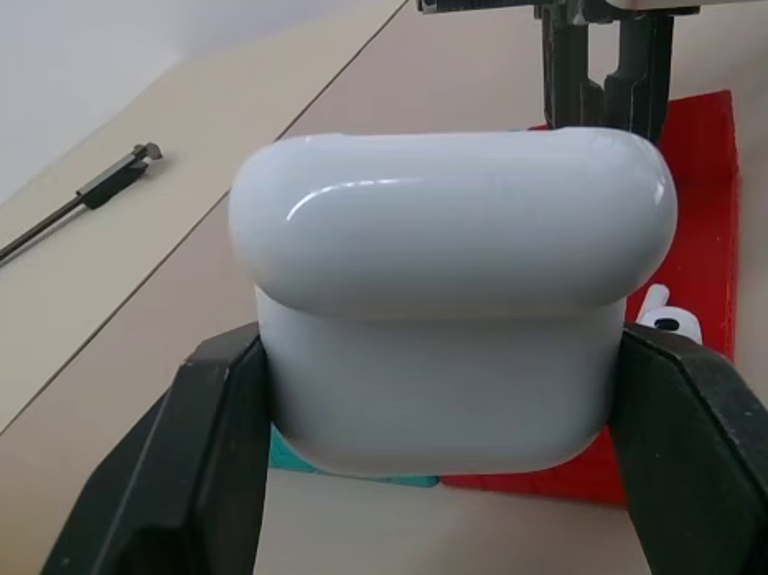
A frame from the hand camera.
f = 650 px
Across, is the white case bigger than 2 centimetres? Write 1 for yes and 0 for no.
Answer:
1
